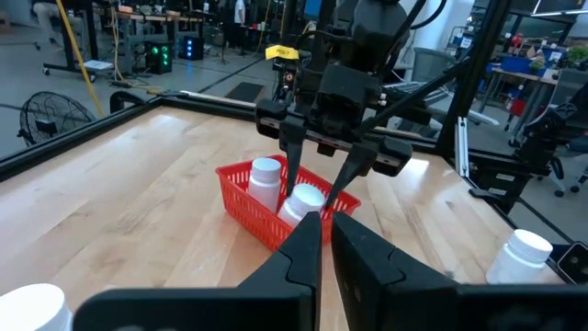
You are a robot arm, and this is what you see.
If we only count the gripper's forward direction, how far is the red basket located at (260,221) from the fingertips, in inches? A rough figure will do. 8 inches
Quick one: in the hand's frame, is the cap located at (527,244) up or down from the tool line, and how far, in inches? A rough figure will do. down 5 inches
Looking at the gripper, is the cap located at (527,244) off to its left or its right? right
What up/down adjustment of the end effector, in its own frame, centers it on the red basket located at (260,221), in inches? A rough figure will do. down 4 inches
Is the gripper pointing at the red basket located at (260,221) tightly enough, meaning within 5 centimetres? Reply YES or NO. NO
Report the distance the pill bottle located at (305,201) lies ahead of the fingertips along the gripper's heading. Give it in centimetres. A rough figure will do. 19 centimetres
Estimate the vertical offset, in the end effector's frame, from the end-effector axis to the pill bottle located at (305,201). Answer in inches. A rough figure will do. down 3 inches
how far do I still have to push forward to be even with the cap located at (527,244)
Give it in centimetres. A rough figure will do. 17 centimetres
